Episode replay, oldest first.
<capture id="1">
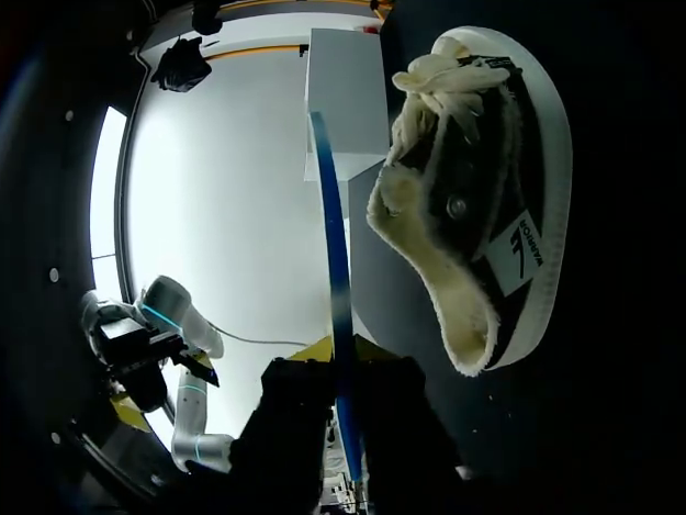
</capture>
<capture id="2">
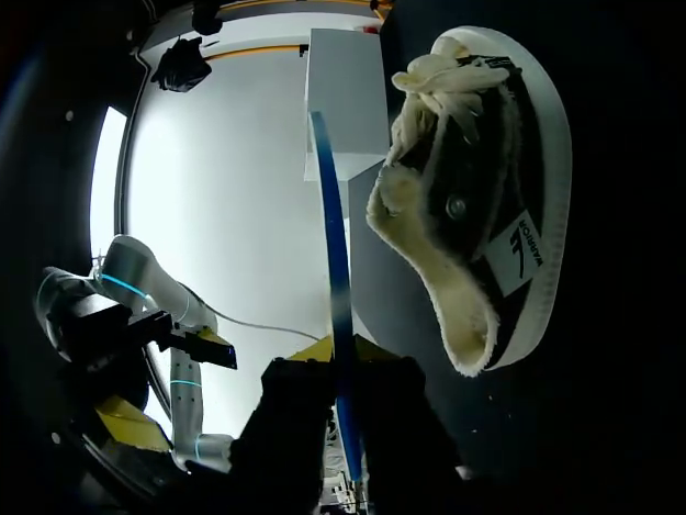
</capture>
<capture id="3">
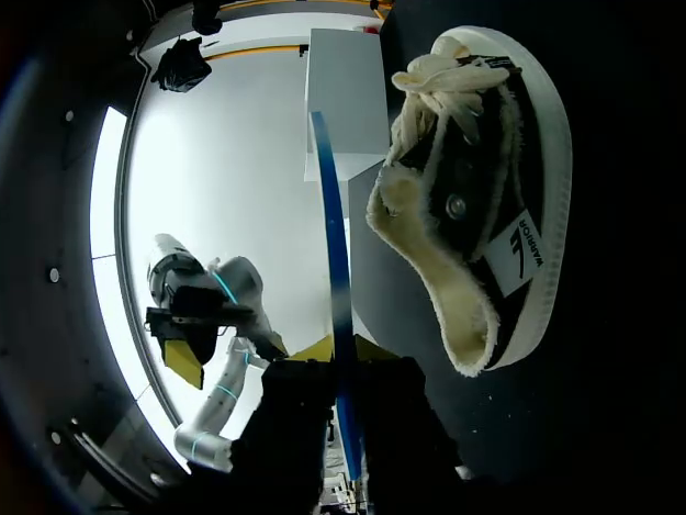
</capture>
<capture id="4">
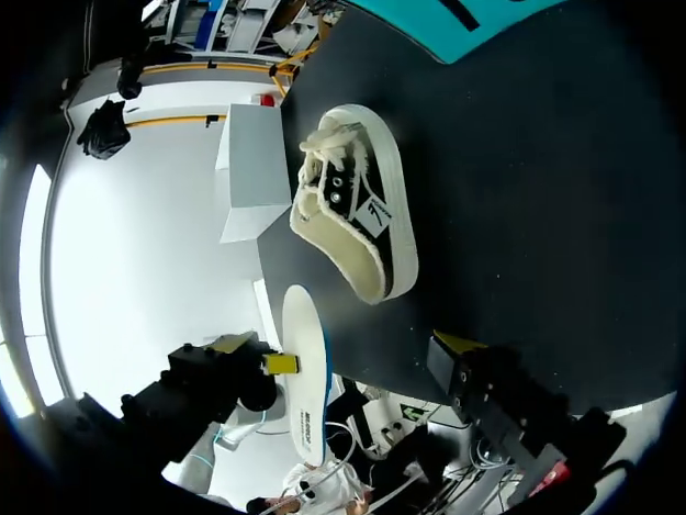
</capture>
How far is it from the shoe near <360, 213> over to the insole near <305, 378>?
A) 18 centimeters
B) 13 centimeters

A

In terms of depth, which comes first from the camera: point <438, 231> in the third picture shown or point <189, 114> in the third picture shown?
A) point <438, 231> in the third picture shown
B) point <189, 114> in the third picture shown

A

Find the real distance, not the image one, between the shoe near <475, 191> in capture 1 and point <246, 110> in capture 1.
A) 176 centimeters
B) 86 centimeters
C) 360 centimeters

A

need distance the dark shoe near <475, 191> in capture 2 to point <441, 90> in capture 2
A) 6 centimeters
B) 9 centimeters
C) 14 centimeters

A

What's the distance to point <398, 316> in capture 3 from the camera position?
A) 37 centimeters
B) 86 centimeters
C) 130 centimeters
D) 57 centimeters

A

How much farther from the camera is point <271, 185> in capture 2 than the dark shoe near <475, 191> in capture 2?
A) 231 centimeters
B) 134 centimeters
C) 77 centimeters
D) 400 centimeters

B

